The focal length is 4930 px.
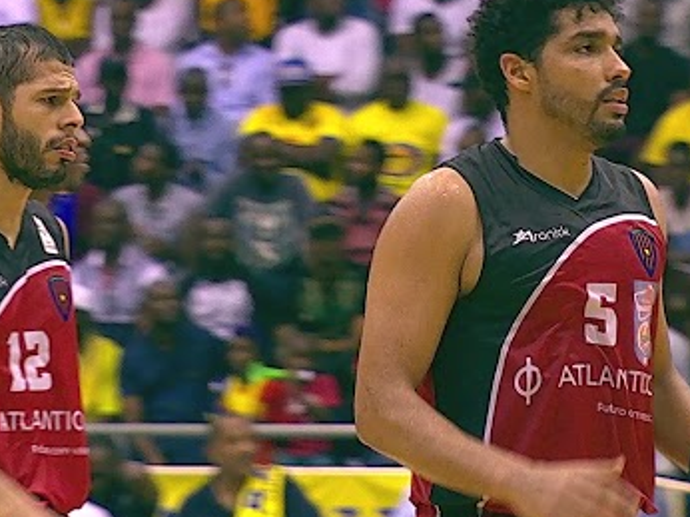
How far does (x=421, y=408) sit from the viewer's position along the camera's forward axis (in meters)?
11.4

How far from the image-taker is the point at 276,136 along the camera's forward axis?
23.4 metres

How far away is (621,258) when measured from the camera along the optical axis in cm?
1196

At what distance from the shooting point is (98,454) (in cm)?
2041

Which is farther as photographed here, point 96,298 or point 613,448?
point 96,298

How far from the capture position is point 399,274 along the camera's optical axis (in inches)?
456

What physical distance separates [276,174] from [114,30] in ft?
7.19

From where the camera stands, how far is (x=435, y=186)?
11.8 meters

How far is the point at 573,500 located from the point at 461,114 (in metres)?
13.3

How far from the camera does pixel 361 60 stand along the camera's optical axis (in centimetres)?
2455

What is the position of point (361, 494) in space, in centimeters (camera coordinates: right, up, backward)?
(7, -96, -2018)

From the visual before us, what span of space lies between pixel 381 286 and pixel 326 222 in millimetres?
10784

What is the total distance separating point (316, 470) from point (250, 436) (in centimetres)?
39

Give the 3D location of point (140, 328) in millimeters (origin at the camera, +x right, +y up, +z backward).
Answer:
(-908, -310, -21880)

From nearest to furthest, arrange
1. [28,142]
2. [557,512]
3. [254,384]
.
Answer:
[557,512] < [28,142] < [254,384]

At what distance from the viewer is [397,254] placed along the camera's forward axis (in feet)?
38.1

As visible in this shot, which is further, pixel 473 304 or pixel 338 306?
pixel 338 306

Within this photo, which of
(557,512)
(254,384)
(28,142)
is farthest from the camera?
(254,384)

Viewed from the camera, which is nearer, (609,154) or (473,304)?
(473,304)

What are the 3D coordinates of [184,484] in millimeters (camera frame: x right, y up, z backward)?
(-654, -918, -20055)

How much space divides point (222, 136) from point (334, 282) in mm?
1956

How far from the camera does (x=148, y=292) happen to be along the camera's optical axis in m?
22.1

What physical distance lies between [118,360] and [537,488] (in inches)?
435
